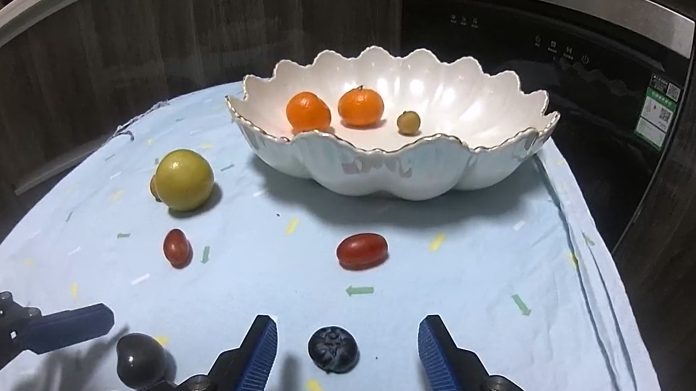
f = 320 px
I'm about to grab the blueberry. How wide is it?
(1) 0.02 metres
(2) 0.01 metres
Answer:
1
